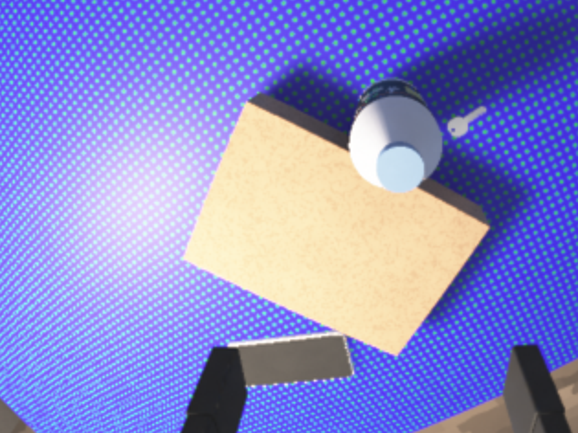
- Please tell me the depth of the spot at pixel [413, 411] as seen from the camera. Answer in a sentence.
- The image puts the spot at pixel [413, 411] at a depth of 612 mm.
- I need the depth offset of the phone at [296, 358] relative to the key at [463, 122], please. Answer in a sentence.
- Behind the key at [463, 122], at a greater camera distance, sits the phone at [296, 358], by 144 mm.
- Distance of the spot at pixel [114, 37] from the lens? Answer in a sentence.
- The range from the camera to the spot at pixel [114, 37] is 474 mm.
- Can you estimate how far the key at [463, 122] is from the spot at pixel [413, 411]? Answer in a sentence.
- The straight-line distance between the spot at pixel [413, 411] and the key at [463, 122] is 400 mm.
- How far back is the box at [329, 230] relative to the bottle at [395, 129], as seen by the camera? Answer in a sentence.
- Behind the bottle at [395, 129], at a greater camera distance, sits the box at [329, 230], by 152 mm.
